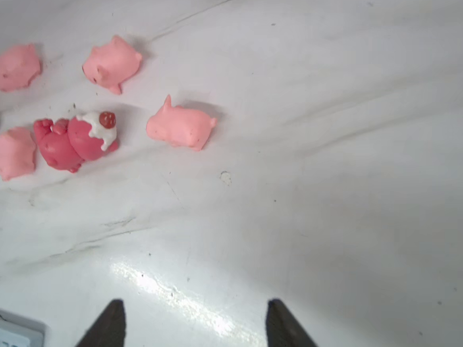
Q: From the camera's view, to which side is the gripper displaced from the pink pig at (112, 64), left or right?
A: right
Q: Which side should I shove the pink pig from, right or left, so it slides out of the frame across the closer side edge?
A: right
